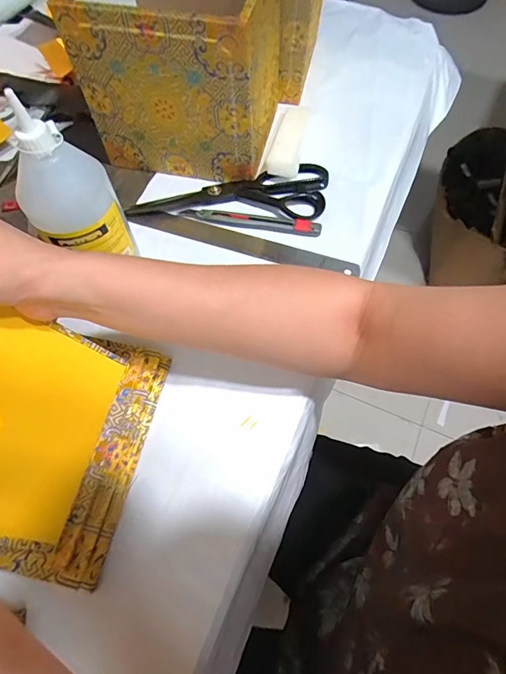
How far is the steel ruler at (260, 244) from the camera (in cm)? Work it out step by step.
Edge pixels: (143, 216), (357, 275)
Physical size across the view ≈ 25.0 cm
Size in pixels = √((357 - 143)² + (275 - 216)²) = 222 px
Focal length ≈ 430 px
Depth = focal length × physical size / size in pixels = 430 × 25.0 / 222 = 48.4 cm
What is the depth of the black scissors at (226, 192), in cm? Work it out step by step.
Edge pixels: (127, 208), (323, 212)
Physical size across the view ≈ 23.3 cm
Size in pixels = √((323 - 127)² + (212 - 208)²) = 196 px
Depth = focal length × physical size / size in pixels = 430 × 23.3 / 196 = 51.1 cm
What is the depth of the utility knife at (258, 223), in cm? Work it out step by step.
Edge pixels: (178, 213), (321, 230)
Physical size across the view ≈ 16.4 cm
Size in pixels = √((321 - 178)² + (230 - 213)²) = 144 px
Depth = focal length × physical size / size in pixels = 430 × 16.4 / 144 = 49.0 cm
